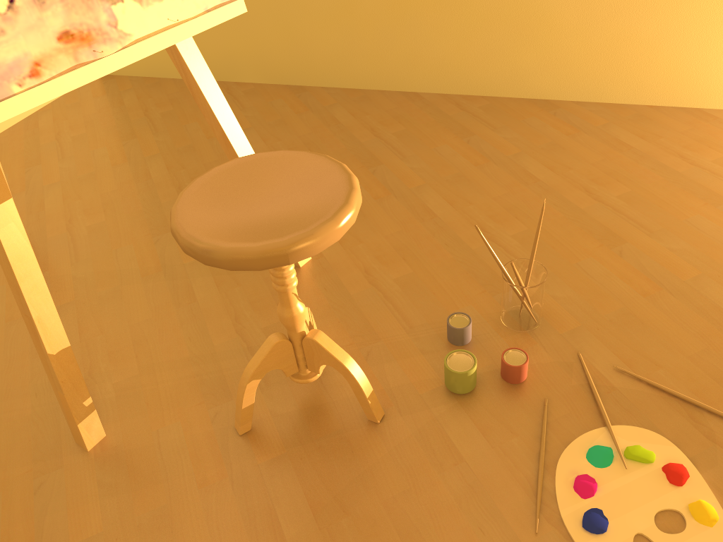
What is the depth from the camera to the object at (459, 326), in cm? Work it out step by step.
Opposite edges: (459, 312), (459, 345)
Physical span across the line of sight ≈ 8.3 cm
Span in the image = 345 - 312 = 33 px
Focal length ≈ 630 px
Distance from the camera = focal length × physical span / span in the image = 630 × 8.3 / 33 = 158.5 cm
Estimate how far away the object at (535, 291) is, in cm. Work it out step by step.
Opposite edges: (526, 258), (517, 330)
Physical span across the line of sight ≈ 17.9 cm
Span in the image = √((526 - 517)² + (330 - 258)²) = 73 px
Distance from the camera = focal length × physical span / span in the image = 630 × 17.9 / 73 = 154.5 cm
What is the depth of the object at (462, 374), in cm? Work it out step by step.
Opposite edges: (460, 349), (460, 394)
Physical span across the line of sight ≈ 10.1 cm
Span in the image = 394 - 349 = 45 px
Distance from the camera = focal length × physical span / span in the image = 630 × 10.1 / 45 = 141.4 cm
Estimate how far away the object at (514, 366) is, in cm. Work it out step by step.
Opposite edges: (515, 348), (515, 384)
Physical span across the line of sight ≈ 8.2 cm
Span in the image = 384 - 348 = 36 px
Distance from the camera = focal length × physical span / span in the image = 630 × 8.2 / 36 = 143.5 cm
